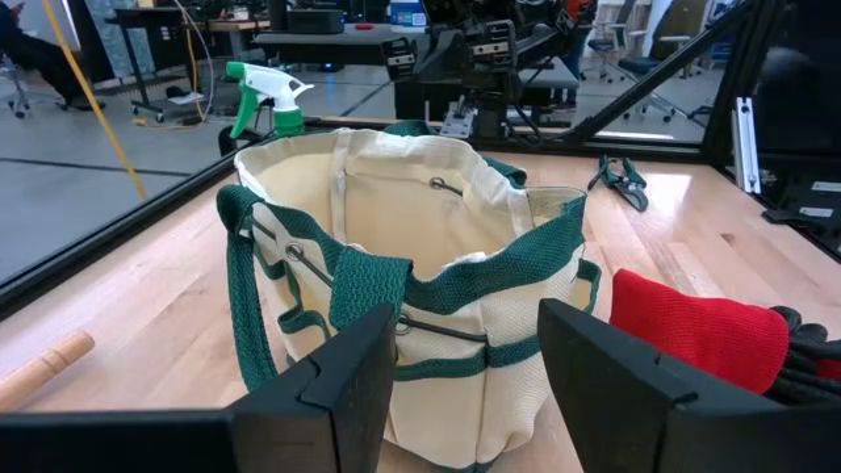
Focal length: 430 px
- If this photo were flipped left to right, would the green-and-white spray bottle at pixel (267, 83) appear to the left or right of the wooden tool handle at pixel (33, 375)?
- Left.
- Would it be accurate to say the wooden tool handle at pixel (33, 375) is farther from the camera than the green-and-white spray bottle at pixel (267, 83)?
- No.
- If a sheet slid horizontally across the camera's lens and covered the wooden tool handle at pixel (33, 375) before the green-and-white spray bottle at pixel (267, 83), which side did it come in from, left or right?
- Left.
